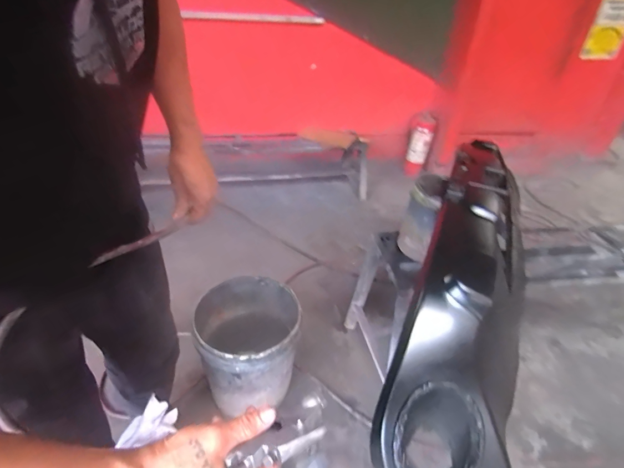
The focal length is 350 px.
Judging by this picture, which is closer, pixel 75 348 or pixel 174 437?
pixel 174 437

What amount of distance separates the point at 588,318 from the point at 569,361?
312 millimetres

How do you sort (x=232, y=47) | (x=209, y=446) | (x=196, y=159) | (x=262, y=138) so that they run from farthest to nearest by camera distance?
(x=232, y=47) > (x=262, y=138) > (x=196, y=159) > (x=209, y=446)

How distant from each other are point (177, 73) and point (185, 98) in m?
0.035

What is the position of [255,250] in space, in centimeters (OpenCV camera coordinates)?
(-27.4, 8.3, 169.0)

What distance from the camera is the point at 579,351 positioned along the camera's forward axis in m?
1.423

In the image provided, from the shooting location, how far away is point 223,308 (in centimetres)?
109.7

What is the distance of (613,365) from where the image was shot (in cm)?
135.5

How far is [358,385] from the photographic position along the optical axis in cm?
121.8

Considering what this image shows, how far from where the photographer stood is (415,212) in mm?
945

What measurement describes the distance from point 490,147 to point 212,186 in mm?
1004

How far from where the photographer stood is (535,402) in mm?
1173

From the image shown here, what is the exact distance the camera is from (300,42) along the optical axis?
88.58 inches

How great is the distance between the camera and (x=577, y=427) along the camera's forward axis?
1.173 m

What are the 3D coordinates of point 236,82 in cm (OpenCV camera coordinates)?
(-52.6, -104.5, 239.0)

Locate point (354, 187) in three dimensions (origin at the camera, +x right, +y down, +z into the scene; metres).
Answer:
(0.275, -0.305, 2.252)

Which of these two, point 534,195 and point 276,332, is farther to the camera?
point 534,195

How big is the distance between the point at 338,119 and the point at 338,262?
3.791 feet

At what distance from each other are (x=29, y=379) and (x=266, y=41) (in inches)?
92.21

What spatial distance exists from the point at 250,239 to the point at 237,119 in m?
1.143

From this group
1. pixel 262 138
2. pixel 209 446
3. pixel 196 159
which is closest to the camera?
pixel 209 446

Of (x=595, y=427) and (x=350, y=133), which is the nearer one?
(x=595, y=427)

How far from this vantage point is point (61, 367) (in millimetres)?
508
